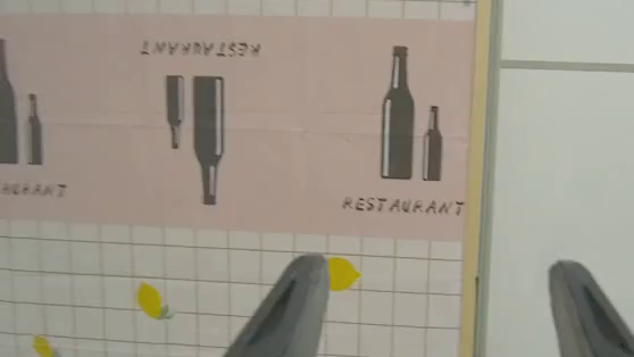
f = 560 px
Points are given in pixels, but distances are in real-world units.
the spot at pixel 356,31 → the spot at pixel 564,14 length ... 14.5 inches
range the spot at pixel 295,82 to the spot at pixel 617,64 ... 20.7 inches
the spot at pixel 542,339 observed depth ... 36.0 inches
measured distance the spot at pixel 542,339 to the spot at pixel 435,323 ... 10.6 inches
the spot at pixel 617,64 z-depth ... 34.3 inches
the spot at pixel 356,31 observed depth ... 31.5 inches
